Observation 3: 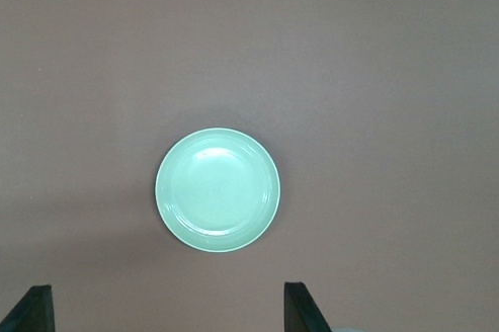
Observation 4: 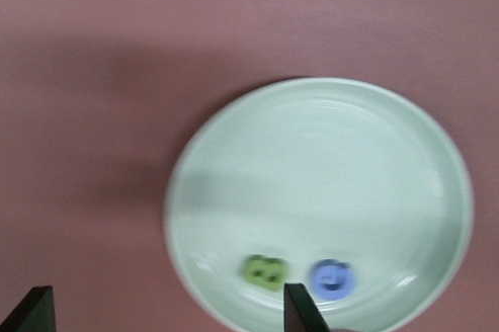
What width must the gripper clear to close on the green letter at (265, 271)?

roughly 0.023 metres

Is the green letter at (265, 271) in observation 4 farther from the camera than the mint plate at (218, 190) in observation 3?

no

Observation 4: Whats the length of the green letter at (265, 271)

roughly 0.033 metres

